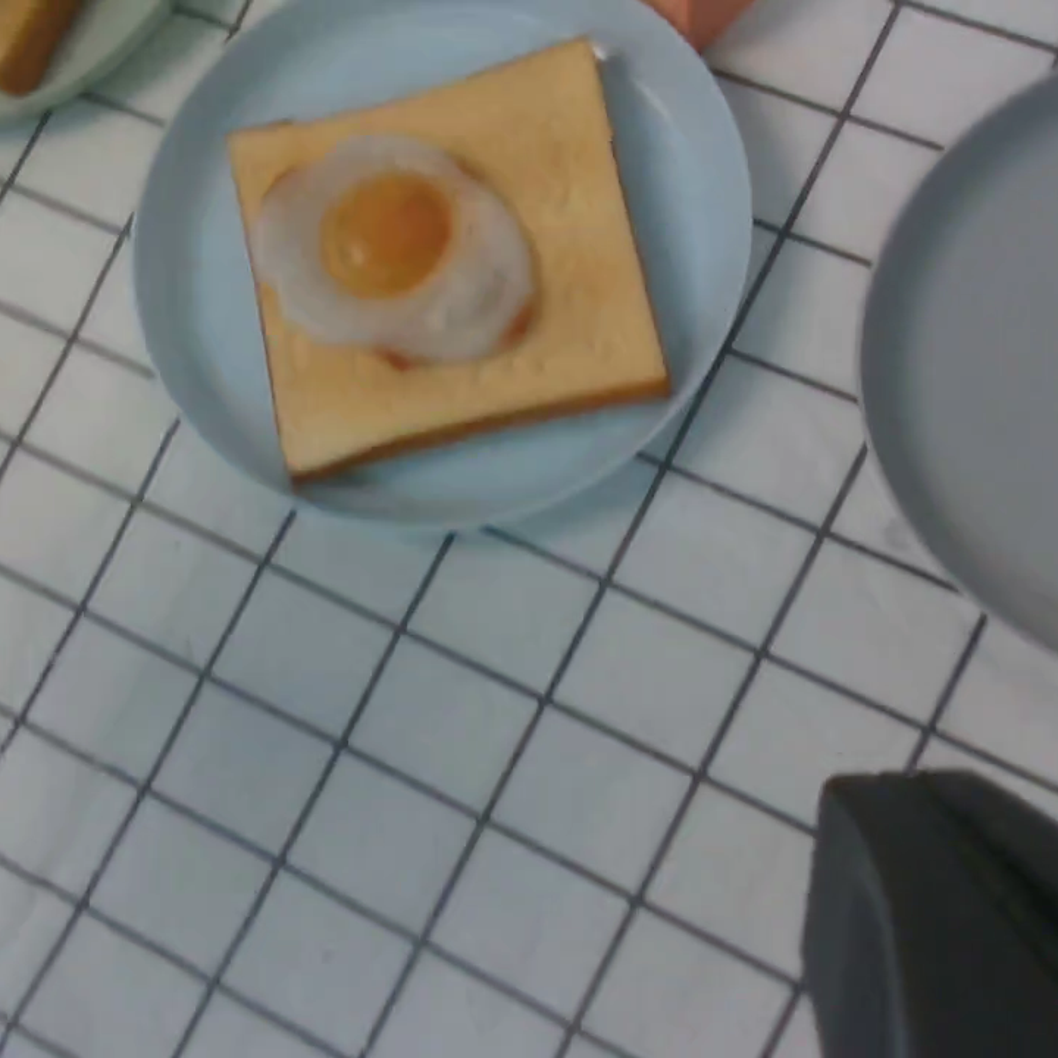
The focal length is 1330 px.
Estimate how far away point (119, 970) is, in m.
0.402
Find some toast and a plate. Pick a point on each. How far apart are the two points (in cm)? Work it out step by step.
Toast: pixel (371, 406), depth ≈ 39.5 cm
Plate: pixel (331, 56), depth ≈ 43.7 cm
Offset across the image ≈ 12.0 cm
Depth offset = 43.7 − 39.5 = 4.2 cm
Straight-line distance = √(offset across the image² + depth offset²) = √(12.0² + 4.2²) = 12.7 cm
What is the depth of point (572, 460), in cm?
39.6
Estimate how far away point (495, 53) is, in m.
0.425
